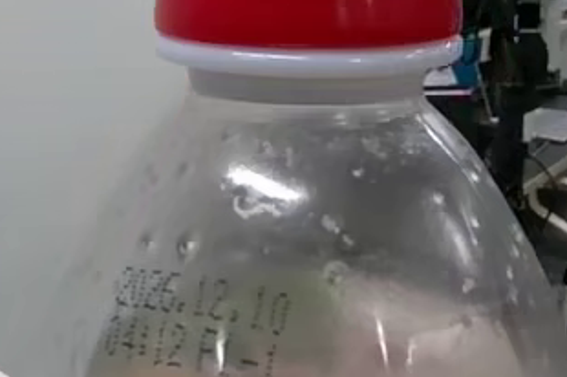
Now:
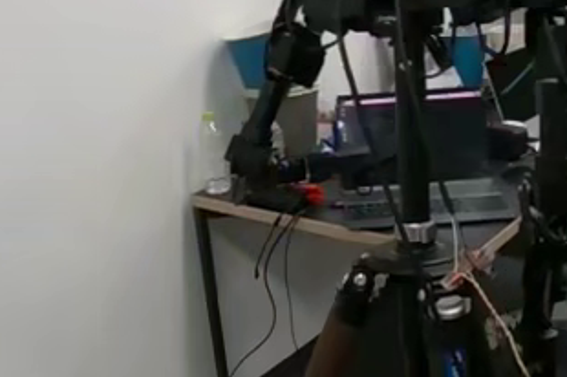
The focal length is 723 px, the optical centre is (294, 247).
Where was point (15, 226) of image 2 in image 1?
[54, 188]
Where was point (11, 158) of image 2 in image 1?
[54, 128]
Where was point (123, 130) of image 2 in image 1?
[150, 109]
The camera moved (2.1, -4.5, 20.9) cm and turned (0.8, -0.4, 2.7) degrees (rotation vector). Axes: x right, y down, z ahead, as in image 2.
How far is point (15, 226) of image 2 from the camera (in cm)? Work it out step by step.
Same point in image 1: (54, 188)
Lens distortion: small
With the camera's turn undone = (54, 188) rotated by (-0.8, 0.4, -2.7) degrees = (58, 209)
Disparity in x = 58 - 15 = 43 px
Pixels from centre = 58 - 294 = -236 px
Depth = (focal length * move right - pixels from centre * move ahead) / disparity = (723 * 2.1 - (-236) * 20.9) / 43 = (1518.3 - (-4932.4)) / 43 = 6450.7 / 43 = 150.0 cm
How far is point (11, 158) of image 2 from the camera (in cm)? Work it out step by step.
Same point in image 1: (54, 128)
Lens distortion: small
With the camera's turn undone = (54, 128) rotated by (-0.8, 0.4, -2.7) degrees = (55, 150)
Disparity in x = 55 - 11 = 44 px
Pixels from centre = 55 - 294 = -239 px
Depth = (focal length * move right - pixels from centre * move ahead) / disparity = (723 * 2.1 - (-239) * 20.9) / 44 = (1518.3 - (-4995.1)) / 44 = 6513.4 / 44 = 148.0 cm
